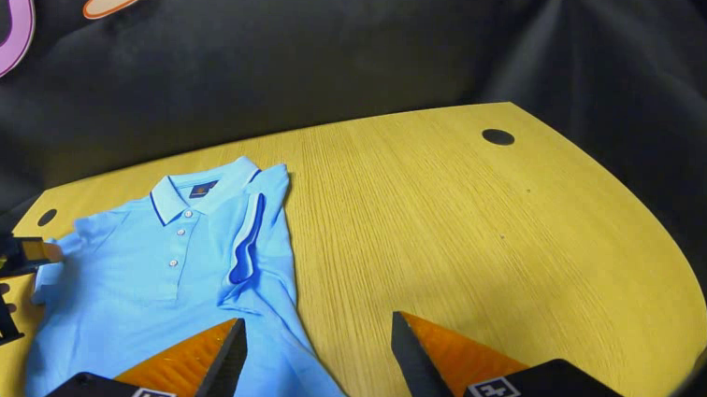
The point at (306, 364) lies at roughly 7 in from the camera.
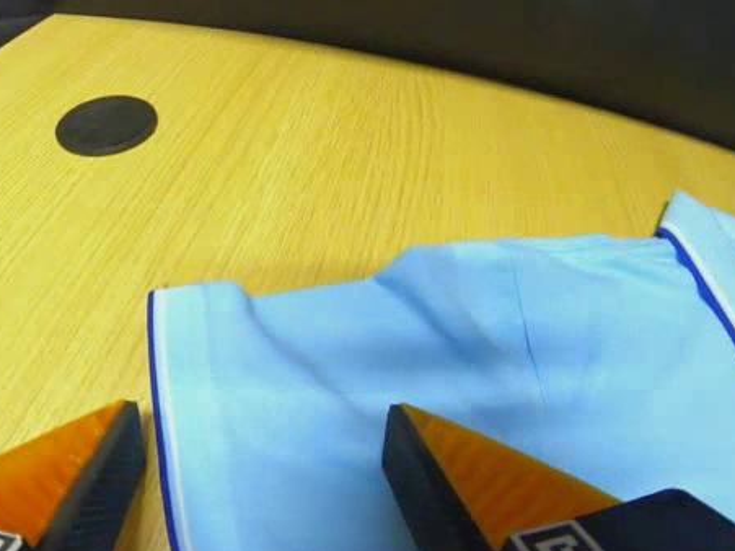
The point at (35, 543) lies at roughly 3 in from the camera.
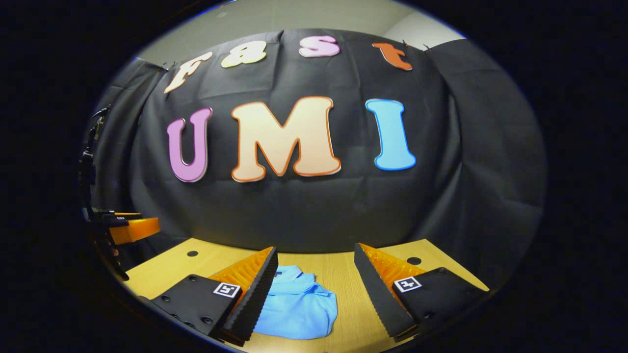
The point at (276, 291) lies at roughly 12 in from the camera.
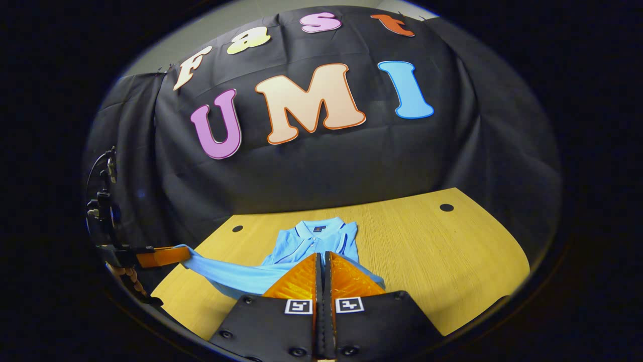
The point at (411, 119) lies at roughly 19 in from the camera.
